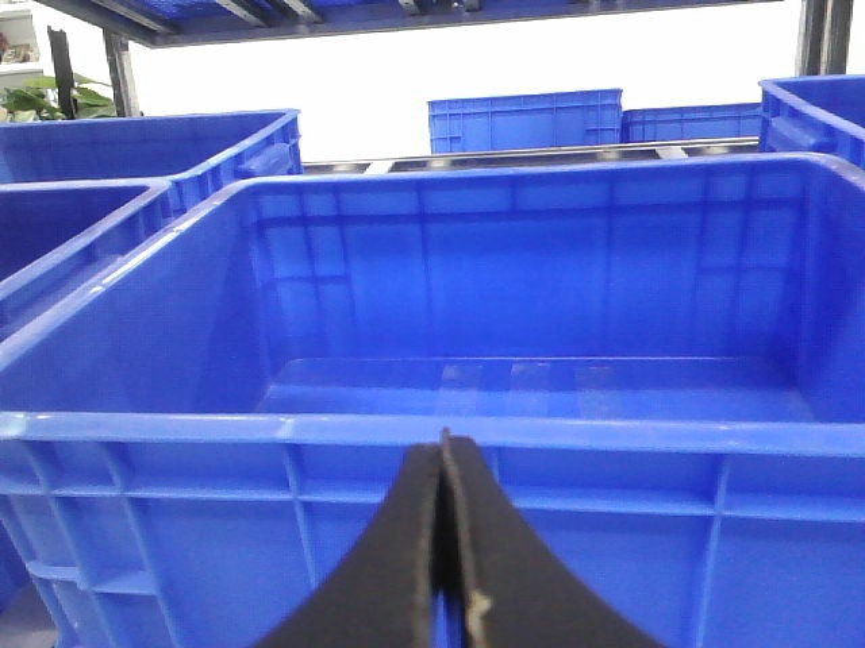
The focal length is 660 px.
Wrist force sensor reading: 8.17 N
From fingertips to the bright blue box at pixel x=541, y=432, what's the distance (mm)? Roughly is fine. The fingertips are 97mm from the bright blue box at pixel x=541, y=432.
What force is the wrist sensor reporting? The wrist sensor is reporting a force of 8.17 N.
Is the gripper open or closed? Closed
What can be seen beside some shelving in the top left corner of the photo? A green leafy plant
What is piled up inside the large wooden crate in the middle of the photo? The large container in the middle is blue plastic rather than wood, and nothing can be seen piled inside it.
